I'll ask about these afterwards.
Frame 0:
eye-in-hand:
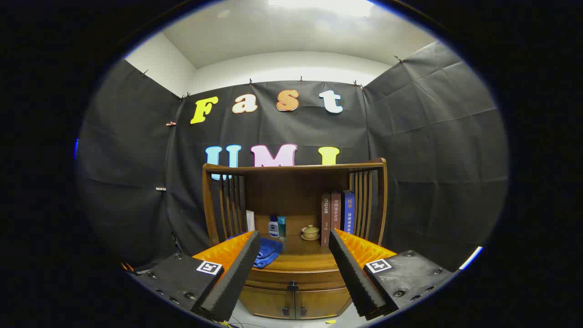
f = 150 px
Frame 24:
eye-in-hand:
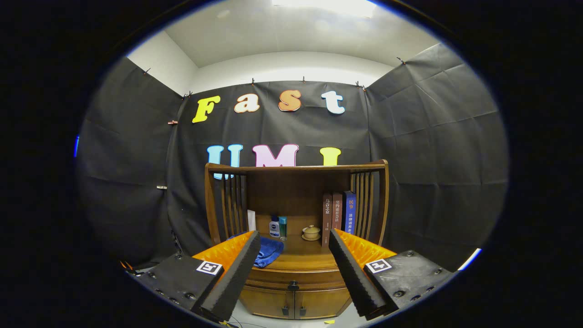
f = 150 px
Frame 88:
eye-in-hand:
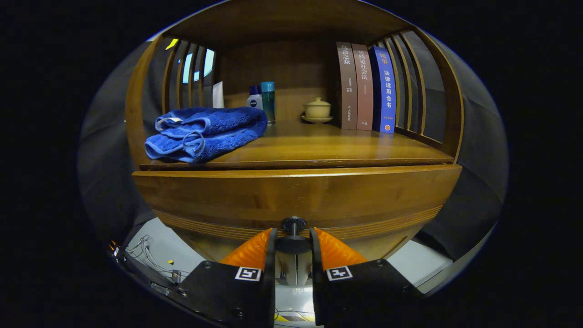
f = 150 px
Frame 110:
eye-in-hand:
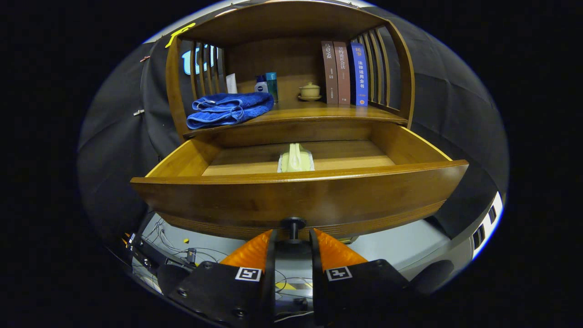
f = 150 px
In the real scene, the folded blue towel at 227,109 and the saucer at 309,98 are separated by 30.1 centimetres, point to point.
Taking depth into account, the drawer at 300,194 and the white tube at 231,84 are 53.9 centimetres apart.
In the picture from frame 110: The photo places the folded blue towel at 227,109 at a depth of 27.1 centimetres.
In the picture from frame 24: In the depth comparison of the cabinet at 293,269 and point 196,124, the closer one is the cabinet at 293,269.
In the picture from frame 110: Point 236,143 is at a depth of 43.4 centimetres.
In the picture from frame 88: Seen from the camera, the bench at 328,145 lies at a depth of 18.3 centimetres.
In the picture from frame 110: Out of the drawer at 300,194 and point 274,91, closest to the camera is the drawer at 300,194.
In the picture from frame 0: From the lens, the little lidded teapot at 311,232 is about 62.2 centimetres away.
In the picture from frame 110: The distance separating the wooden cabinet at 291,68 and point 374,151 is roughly 47.7 centimetres.
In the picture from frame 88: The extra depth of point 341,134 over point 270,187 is 12.3 centimetres.
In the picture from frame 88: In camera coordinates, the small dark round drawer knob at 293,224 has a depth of 13.4 centimetres.
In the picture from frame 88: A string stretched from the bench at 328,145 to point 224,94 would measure 45.2 centimetres.
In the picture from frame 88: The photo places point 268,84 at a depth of 32.4 centimetres.
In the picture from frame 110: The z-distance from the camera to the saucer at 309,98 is 45.7 centimetres.
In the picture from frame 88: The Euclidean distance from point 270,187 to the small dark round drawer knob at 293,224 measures 4.7 centimetres.
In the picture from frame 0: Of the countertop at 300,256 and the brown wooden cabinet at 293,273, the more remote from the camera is the countertop.
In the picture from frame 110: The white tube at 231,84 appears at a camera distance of 42.0 centimetres.
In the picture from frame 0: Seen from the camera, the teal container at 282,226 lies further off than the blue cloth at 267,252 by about 20.9 centimetres.
